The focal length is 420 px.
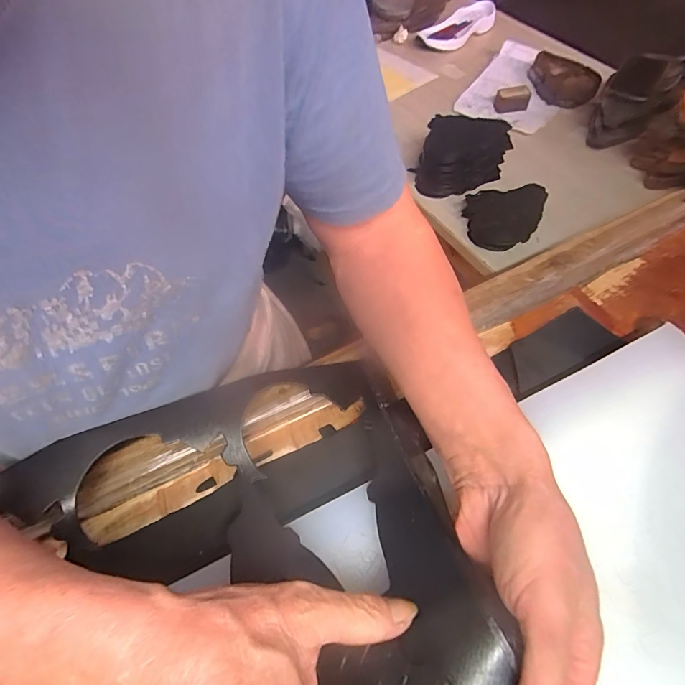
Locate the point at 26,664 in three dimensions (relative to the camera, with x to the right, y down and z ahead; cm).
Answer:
(-14.1, 14.4, 18.6)

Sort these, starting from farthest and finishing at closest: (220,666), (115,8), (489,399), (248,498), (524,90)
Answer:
(524,90) → (248,498) → (489,399) → (220,666) → (115,8)

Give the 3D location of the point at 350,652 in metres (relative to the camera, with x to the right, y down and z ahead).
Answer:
(0.004, 0.166, 0.224)

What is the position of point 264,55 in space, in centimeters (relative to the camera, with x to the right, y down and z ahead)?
(-3.7, -13.6, 19.8)

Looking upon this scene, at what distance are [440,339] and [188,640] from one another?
0.216 m

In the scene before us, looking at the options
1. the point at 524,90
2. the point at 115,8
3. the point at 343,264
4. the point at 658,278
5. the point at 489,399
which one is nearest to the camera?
the point at 115,8

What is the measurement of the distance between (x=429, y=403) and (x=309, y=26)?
0.222 metres

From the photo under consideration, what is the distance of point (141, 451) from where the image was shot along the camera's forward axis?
1.099 feet

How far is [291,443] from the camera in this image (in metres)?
0.359

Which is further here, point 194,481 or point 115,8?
point 194,481

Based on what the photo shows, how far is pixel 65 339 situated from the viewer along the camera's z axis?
221mm

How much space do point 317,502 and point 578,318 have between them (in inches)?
11.67

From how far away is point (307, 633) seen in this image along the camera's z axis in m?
0.206

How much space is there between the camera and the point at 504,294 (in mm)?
398

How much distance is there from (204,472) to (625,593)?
0.307 meters

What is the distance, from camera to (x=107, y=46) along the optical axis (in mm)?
155

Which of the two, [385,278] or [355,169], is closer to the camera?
[355,169]

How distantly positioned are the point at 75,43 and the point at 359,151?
0.533 ft

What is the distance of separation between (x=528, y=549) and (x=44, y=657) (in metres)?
0.228

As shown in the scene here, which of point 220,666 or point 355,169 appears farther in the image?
point 355,169

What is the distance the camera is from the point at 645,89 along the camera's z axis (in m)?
0.844

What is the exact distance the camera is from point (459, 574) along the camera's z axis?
0.770 ft

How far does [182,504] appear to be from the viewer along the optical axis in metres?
0.334
